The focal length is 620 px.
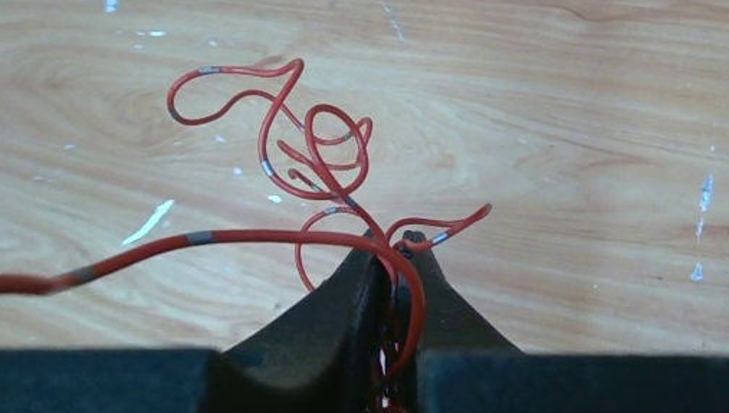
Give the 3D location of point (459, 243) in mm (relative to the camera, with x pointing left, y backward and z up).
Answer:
(-42, -268, -16)

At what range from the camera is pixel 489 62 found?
0.909ft

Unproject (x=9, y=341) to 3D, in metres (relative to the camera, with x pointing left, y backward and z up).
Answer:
(0.184, -0.344, -0.070)

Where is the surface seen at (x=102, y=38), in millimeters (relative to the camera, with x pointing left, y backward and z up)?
(149, -363, 97)

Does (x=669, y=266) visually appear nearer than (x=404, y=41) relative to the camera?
Yes

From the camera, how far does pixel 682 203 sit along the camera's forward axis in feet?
0.78

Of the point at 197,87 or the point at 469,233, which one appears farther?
the point at 197,87

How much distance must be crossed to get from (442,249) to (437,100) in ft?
0.23

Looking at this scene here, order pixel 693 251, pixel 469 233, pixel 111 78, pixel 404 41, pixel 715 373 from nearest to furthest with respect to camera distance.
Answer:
pixel 715 373
pixel 693 251
pixel 469 233
pixel 404 41
pixel 111 78

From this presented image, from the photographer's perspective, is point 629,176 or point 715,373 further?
point 629,176

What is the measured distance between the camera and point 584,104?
0.848 ft

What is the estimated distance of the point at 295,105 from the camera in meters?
0.31

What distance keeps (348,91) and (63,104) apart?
174 millimetres

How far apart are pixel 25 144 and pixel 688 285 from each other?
353 mm

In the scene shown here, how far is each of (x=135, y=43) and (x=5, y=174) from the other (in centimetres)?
10.6

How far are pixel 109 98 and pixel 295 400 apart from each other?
344 millimetres

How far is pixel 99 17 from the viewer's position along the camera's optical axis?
36.7 centimetres

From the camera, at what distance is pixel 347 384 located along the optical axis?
68 mm

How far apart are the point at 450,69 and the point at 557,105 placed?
53mm

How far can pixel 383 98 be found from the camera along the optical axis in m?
0.29

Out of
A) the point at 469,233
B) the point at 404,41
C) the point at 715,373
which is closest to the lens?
the point at 715,373

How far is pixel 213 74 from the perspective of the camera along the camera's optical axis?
1.085ft

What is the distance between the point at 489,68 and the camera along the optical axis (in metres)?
0.28
